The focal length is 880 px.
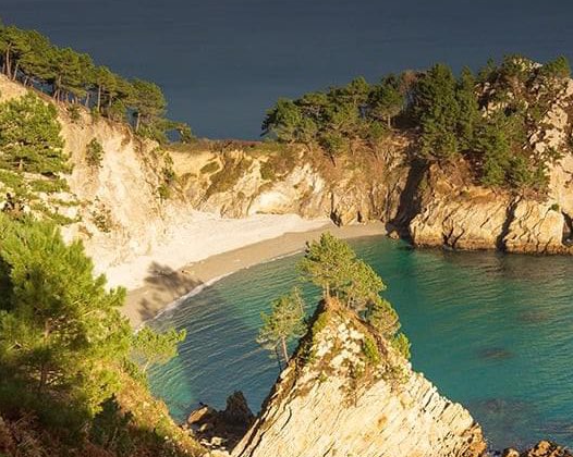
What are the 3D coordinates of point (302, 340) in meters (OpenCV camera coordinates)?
(1.04, 6.41, 51.51)

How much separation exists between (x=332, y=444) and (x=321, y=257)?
11920 mm

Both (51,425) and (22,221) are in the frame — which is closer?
(51,425)

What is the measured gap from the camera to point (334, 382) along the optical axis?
48206 millimetres

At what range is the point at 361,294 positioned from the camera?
55.5 meters

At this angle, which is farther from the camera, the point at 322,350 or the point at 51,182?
the point at 51,182

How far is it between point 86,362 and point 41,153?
1098 inches

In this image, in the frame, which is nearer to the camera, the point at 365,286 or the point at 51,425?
the point at 51,425

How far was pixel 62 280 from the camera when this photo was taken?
30279 mm

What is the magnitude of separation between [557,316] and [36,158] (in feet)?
136

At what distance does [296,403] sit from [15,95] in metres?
41.2

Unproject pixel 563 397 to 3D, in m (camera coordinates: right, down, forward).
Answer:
(18.32, 11.23, 56.78)

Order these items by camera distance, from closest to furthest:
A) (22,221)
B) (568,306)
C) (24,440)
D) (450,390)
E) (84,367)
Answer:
(24,440), (84,367), (22,221), (450,390), (568,306)

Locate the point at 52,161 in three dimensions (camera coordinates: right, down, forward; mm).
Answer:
(-13928, -4145, 55353)

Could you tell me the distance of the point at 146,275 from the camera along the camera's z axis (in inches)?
3213

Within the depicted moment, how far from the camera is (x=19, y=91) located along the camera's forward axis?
7717 cm

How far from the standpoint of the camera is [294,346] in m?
67.8

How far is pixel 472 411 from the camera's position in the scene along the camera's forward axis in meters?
56.3

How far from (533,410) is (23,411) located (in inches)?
1495

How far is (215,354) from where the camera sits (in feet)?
220

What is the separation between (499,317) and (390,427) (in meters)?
25.0

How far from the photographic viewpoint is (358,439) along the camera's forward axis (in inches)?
1932

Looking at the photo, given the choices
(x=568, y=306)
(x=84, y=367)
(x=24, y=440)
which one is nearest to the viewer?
(x=24, y=440)
